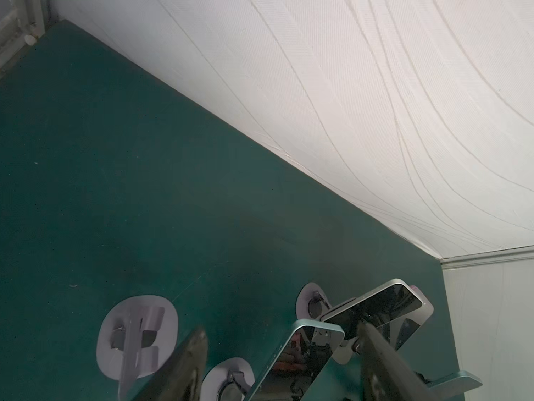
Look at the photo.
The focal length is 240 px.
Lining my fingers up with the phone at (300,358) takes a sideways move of 0.9 inches right.
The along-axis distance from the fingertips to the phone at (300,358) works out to 3.6 inches.
